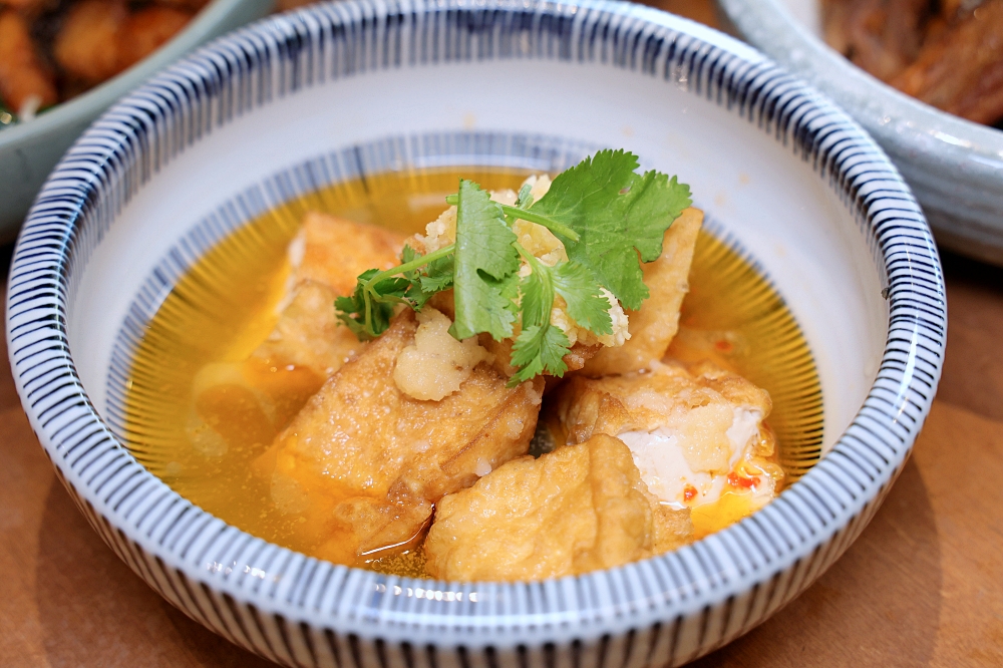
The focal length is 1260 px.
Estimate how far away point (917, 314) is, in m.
0.196
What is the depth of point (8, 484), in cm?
23.2
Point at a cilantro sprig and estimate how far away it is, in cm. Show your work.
Position in the image: (494, 259)
Edge pixels: (350, 328), (690, 202)
Span in pixels = √((690 − 350)² + (328 − 202)²) = 363 px
True span ≈ 6.0 cm
Distance from the camera = focal length × true span ÷ span in pixels = 1260 × 6.0 ÷ 363 = 20.8 cm
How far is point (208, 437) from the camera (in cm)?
22.8
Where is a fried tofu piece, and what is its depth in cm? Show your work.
Position in the image: (390, 449)
Edge pixels: (276, 504), (539, 379)
Span in pixels = √((539 − 276)² + (504 − 379)²) = 291 px
True span ≈ 4.9 cm
Distance from the camera = focal length × true span ÷ span in pixels = 1260 × 4.9 ÷ 291 = 21.2 cm
